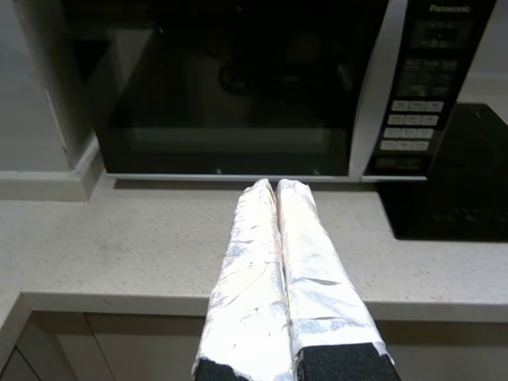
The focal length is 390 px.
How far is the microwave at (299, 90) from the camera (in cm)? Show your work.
Real size ~ 47.0 cm
Opposite edges: (85, 90), (460, 90)
Size in the image = 460 - 85 = 375 px
Depth = focal length * real size / size in the image = 390 * 47.0 / 375 = 48.9 cm
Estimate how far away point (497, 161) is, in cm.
65.8
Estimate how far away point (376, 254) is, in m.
0.506
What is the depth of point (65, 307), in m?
0.480
